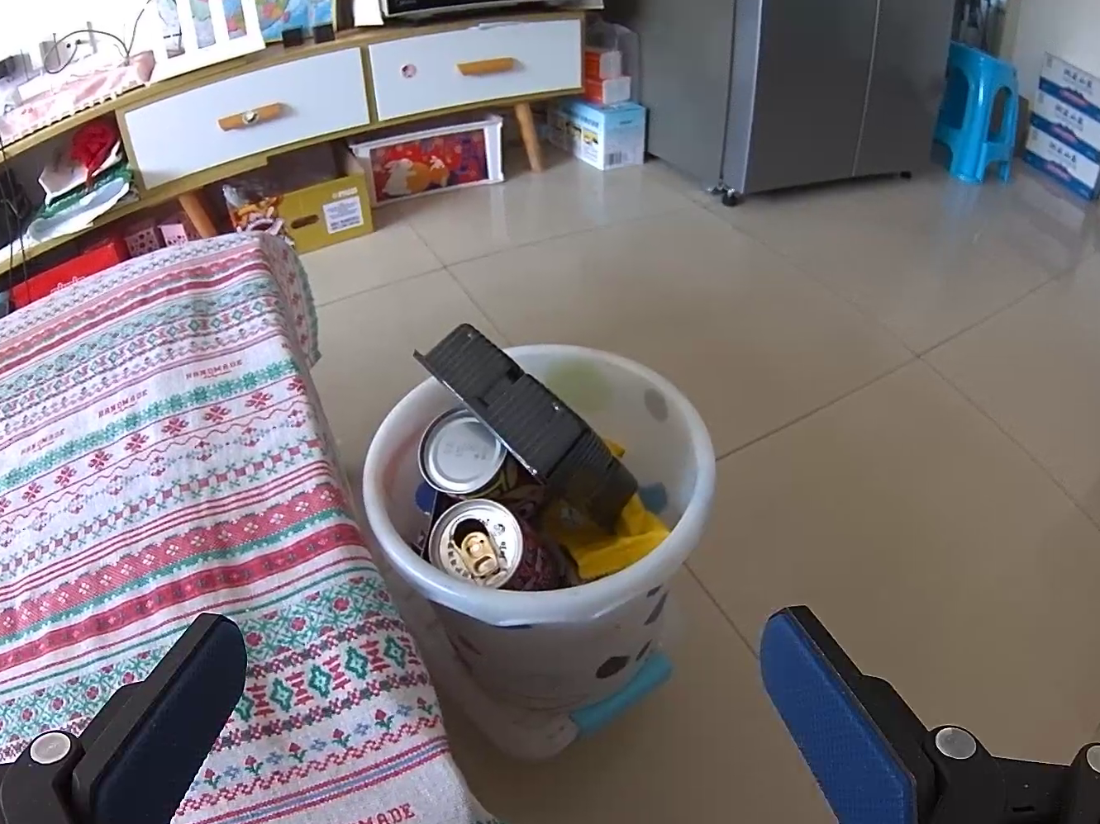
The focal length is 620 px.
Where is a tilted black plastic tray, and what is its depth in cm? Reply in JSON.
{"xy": [530, 412], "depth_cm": 30.2}
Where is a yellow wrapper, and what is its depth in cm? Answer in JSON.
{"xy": [613, 544], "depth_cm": 35.8}
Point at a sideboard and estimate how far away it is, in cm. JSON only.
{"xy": [340, 106], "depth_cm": 108.3}
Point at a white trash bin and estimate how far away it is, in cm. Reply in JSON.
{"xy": [540, 618], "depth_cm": 27.6}
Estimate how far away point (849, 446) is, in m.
0.76
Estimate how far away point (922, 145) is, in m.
1.42
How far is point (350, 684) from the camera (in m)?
0.24
